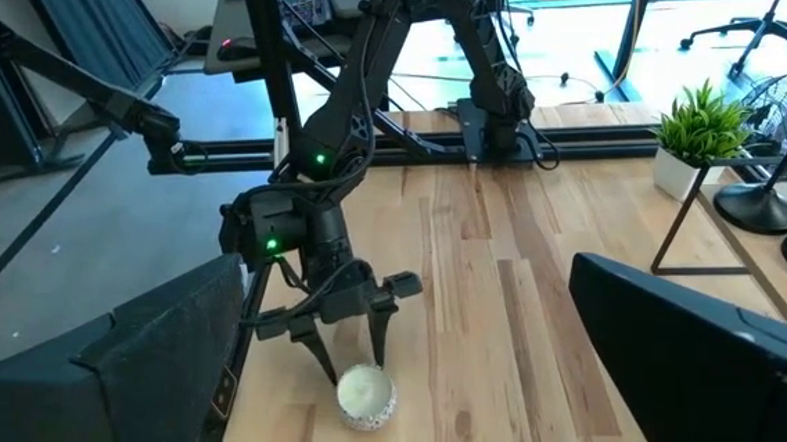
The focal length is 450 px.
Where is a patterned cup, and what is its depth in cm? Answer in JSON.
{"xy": [367, 388], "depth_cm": 46.9}
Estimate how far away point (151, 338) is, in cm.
6.9
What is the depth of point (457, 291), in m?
0.590
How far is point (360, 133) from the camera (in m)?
0.494
